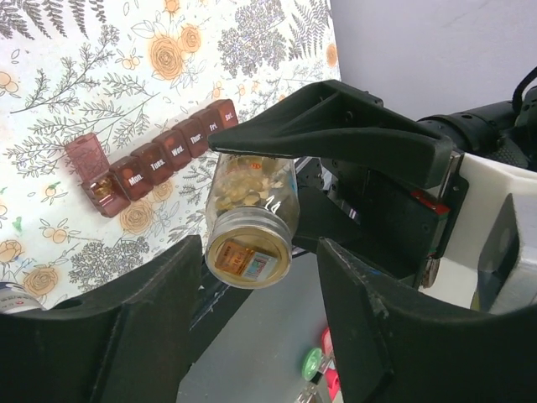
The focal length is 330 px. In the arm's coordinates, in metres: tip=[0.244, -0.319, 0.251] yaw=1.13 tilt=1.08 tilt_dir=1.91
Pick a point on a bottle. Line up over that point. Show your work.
Bottle: pixel (252, 211)
Going straight down, the gripper lands at: (258, 244)
Offset right in the image ~ 0.000 m
Offset up in the image ~ 0.014 m
Image right, in the arm's axes = (cos(yaw), sin(yaw)) = (cos(1.13), sin(1.13)) = (0.427, 0.904)
Image up, in the arm's axes = (-sin(yaw), cos(yaw)) = (-0.904, 0.427)
Move = offset right * image right + offset up * image up = 0.000 * (0.427, 0.904) + 0.014 * (-0.904, 0.427) = (-0.013, 0.006) m
New position = tip + move = (0.244, -0.319) + (-0.013, 0.006) = (0.231, -0.313) m
Length of the move = sqrt((-0.013)**2 + 0.006**2) = 0.014 m
Lined up to begin with (within 0.02 m)? 0.014 < 0.02, so yes
